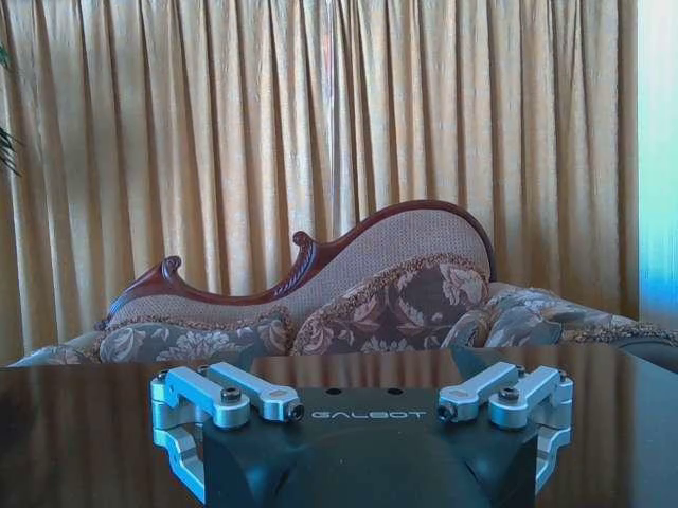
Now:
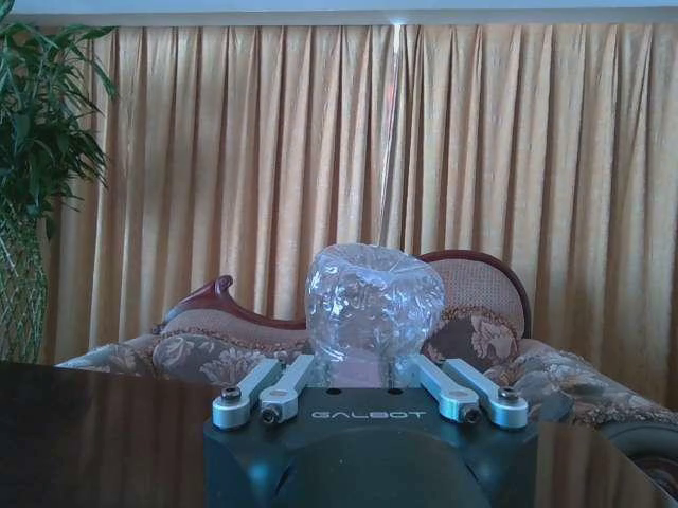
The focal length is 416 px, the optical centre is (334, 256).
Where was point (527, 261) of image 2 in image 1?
[482, 208]
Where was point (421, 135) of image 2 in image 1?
[364, 89]
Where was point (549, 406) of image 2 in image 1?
[538, 336]
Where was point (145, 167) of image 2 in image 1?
[63, 149]
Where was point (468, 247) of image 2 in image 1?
[424, 197]
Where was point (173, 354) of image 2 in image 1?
[123, 347]
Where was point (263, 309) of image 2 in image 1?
[218, 288]
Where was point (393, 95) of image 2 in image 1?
[330, 48]
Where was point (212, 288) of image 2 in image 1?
[158, 272]
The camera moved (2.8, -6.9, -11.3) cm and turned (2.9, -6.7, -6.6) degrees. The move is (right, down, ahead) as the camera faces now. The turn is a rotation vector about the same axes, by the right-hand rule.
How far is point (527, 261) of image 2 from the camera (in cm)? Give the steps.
In image 1: (482, 208)
Lens distortion: small
Corrected for the turn = (482, 208) rotated by (-2.9, 6.7, 6.6) degrees = (542, 248)
Parallax in x = 542 - 527 = 15 px
Pixels from centre = 542 - 334 = 208 px
Depth = (focal length * move right - pixels from centre * move ahead) / parallax = (416 * 2.8 - 208 * (-11.3)) / 15 = (1164.8 - (-2350.4)) / 15 = 3515.2 / 15 = 234.3 cm
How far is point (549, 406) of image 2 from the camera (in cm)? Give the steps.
In image 1: (538, 336)
Lens distortion: small
Corrected for the turn = (538, 336) rotated by (-2.9, 6.7, 6.6) degrees = (592, 392)
Parallax in x = 592 - 549 = 43 px
Pixels from centre = 592 - 334 = 258 px
Depth = (focal length * move right - pixels from centre * move ahead) / parallax = (416 * 2.8 - 258 * (-11.3)) / 43 = (1164.8 - (-2915.4)) / 43 = 4080.2 / 43 = 94.9 cm
